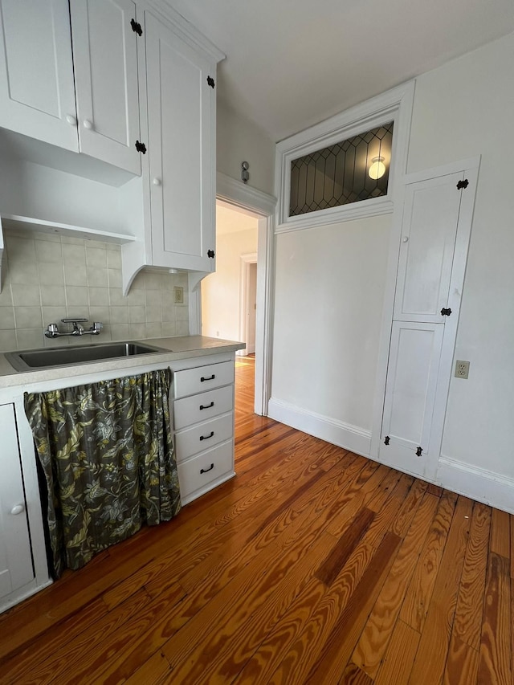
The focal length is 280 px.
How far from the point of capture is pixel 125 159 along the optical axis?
54.9 inches

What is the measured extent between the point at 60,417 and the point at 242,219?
14.8 ft

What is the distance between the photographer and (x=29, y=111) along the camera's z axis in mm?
1101

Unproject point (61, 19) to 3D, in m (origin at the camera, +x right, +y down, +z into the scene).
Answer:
(-0.81, -1.33, 1.14)

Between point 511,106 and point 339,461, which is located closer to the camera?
point 511,106

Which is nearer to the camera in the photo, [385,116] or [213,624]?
[213,624]

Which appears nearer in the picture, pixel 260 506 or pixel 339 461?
pixel 260 506

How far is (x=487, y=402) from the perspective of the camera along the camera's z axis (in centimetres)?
174

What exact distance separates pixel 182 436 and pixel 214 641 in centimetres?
85

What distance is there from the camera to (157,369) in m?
1.44

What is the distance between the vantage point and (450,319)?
1.80 meters

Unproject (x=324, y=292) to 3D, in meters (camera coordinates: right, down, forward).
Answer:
(0.60, -0.44, 2.45)

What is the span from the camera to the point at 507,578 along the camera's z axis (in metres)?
1.30

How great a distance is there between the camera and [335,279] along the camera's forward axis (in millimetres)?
2365

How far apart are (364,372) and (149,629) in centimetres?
197

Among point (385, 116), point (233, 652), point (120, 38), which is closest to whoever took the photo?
point (233, 652)

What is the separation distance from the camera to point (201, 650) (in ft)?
3.29

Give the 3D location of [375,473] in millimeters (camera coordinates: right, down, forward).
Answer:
(893, 987, 2084)

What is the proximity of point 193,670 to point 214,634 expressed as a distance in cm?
12

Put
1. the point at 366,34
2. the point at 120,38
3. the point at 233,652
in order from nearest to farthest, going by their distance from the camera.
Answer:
the point at 233,652 → the point at 120,38 → the point at 366,34

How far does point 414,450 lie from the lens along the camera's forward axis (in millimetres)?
2025

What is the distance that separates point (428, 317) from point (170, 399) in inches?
69.2

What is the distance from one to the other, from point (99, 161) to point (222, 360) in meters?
1.20
